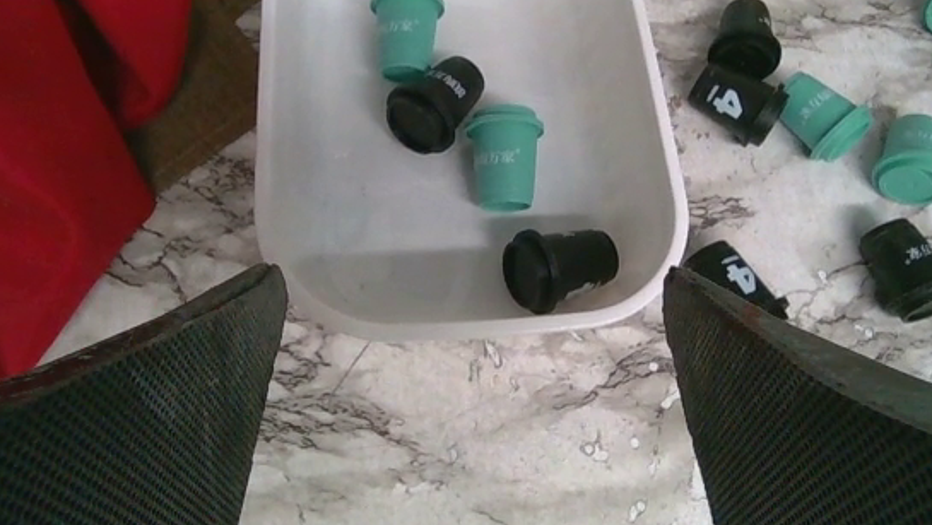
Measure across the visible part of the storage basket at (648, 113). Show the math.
Real size ≈ 16.1 cm
Edges: (259, 83), (662, 83)
Apparent size = 662 − 259 = 403 px
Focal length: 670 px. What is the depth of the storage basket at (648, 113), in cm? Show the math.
Distance = focal length × real size / apparent size = 670 × 16.1 / 403 = 26.8 cm
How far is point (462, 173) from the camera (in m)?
0.319
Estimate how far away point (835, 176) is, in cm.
35.4
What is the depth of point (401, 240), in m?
0.303
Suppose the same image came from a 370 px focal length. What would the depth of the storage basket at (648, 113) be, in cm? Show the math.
Distance = focal length × real size / apparent size = 370 × 16.1 / 403 = 14.8 cm
